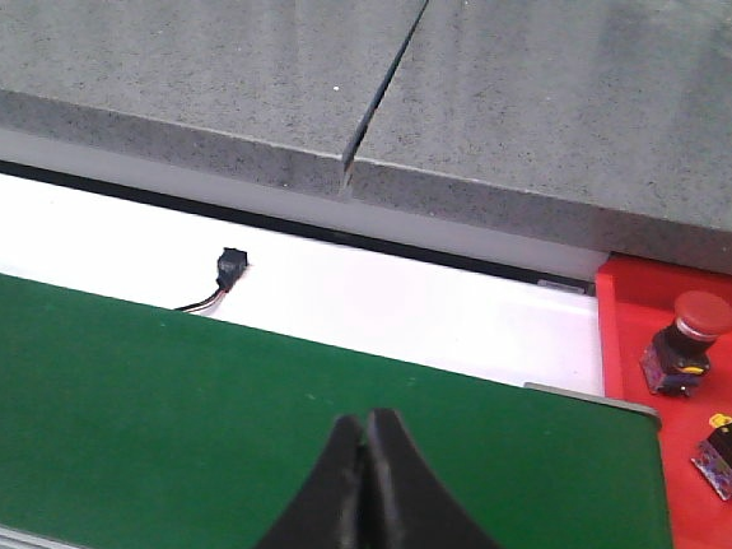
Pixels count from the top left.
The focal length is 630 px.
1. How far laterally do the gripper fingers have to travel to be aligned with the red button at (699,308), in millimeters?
right by 218 millimeters
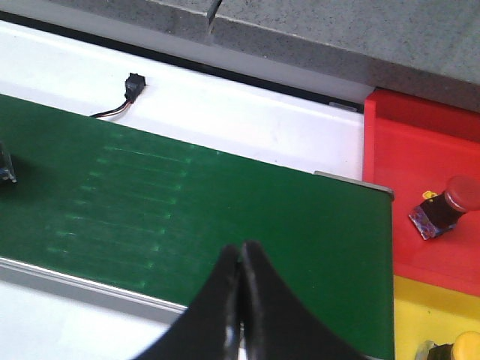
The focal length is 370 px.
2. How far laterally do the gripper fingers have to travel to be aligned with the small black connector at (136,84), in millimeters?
left by 135 millimeters
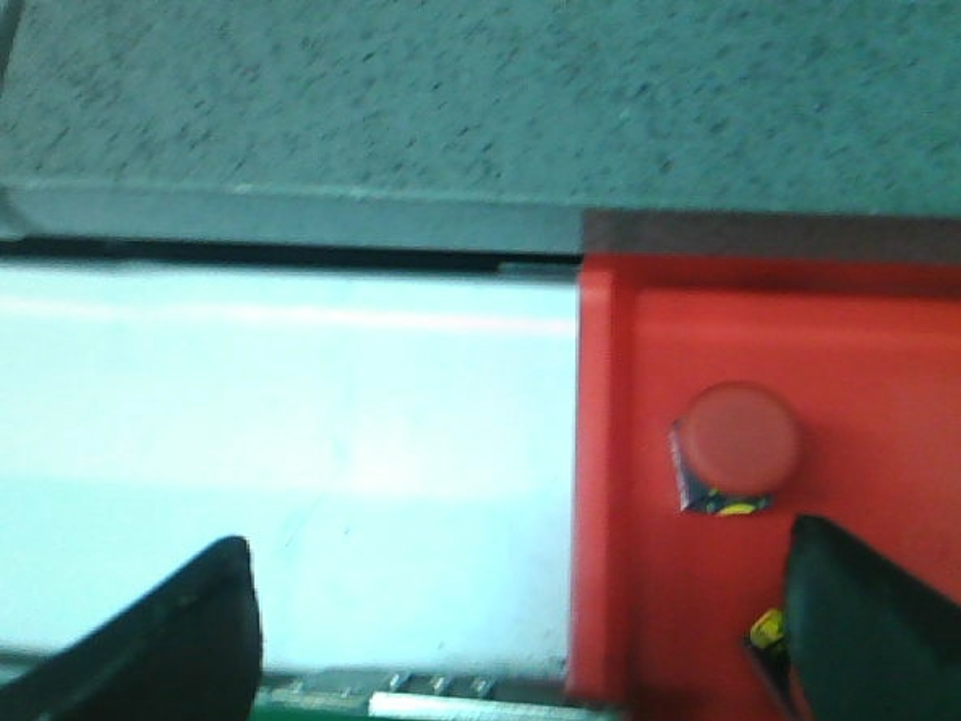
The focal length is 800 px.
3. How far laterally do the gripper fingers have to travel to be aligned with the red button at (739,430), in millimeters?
right by 67 millimeters
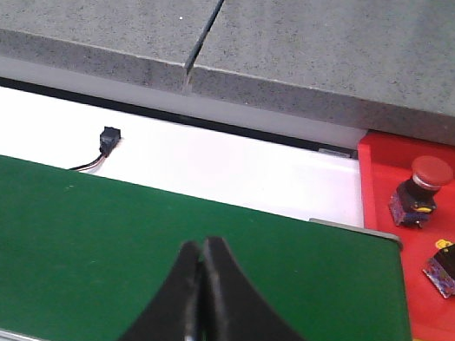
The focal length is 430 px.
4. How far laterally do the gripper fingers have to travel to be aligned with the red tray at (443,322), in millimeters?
right by 213 millimeters
